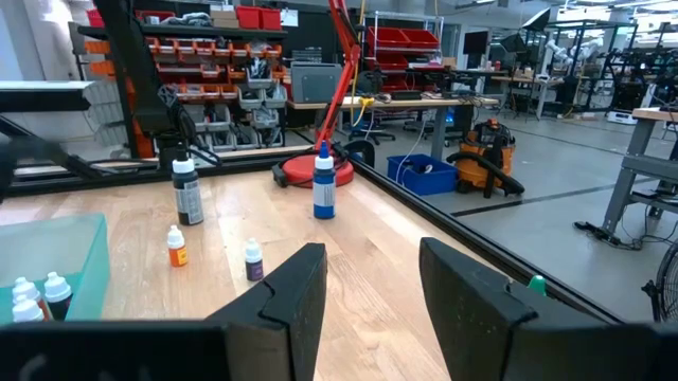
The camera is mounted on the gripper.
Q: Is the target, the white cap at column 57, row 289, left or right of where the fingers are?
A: Confirmed: left.
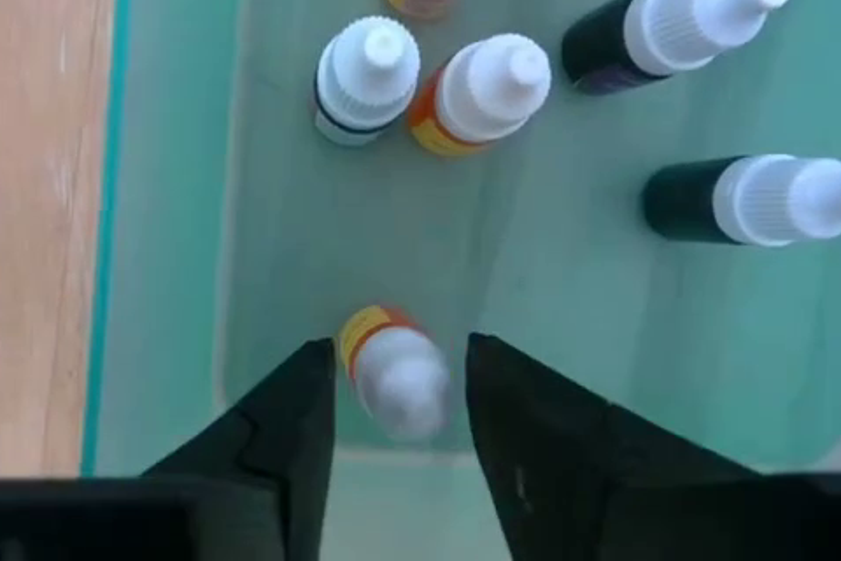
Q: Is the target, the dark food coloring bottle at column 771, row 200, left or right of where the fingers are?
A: Confirmed: right.
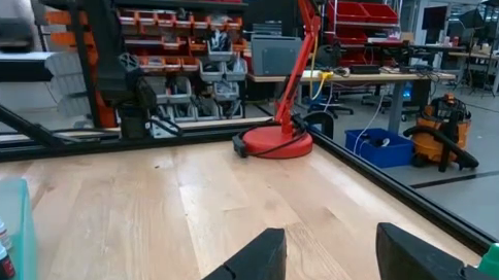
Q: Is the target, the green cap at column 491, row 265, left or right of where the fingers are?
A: Confirmed: right.
